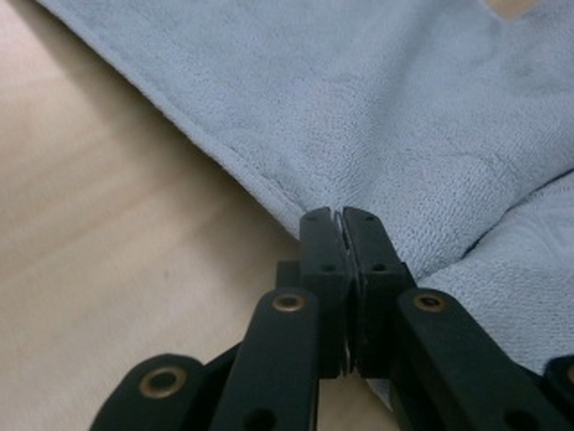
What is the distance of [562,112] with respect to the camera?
8.05 inches

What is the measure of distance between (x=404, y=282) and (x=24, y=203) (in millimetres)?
134

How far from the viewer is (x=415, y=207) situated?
0.158 meters

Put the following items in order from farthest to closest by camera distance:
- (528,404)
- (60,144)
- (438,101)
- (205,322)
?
(438,101) → (60,144) → (205,322) → (528,404)

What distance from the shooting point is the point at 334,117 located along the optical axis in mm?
178

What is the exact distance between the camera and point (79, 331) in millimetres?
125

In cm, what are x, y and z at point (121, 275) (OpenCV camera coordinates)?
(-5.8, 2.1, 13.8)

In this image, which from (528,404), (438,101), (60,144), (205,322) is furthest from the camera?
(438,101)

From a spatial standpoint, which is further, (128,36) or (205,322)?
(128,36)

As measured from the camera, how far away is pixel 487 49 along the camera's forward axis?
25.9cm

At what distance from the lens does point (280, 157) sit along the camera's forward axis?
0.530 feet

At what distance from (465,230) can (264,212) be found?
0.274 ft

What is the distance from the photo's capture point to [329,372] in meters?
0.082

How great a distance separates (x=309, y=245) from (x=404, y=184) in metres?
0.094

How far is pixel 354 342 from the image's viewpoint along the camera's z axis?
84 mm

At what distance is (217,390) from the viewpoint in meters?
0.064

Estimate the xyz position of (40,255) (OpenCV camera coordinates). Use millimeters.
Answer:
(-83, 14, 134)

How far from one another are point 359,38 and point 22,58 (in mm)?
169

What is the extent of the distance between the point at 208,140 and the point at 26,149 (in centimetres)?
7.5

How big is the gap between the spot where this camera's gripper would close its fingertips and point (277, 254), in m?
0.050

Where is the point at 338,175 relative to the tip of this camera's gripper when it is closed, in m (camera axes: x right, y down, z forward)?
(0.008, -0.024, 0.047)

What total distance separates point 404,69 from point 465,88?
0.039 metres

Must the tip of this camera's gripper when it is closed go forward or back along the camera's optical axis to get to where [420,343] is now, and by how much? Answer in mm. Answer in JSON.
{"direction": "back", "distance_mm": 52}

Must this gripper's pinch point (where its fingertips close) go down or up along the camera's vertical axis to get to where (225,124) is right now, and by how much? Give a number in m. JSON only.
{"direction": "up", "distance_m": 0.047}

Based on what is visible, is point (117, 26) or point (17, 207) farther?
point (117, 26)

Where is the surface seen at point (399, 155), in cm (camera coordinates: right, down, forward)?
(5.3, -2.8, 18.2)

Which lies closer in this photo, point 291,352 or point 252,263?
point 291,352
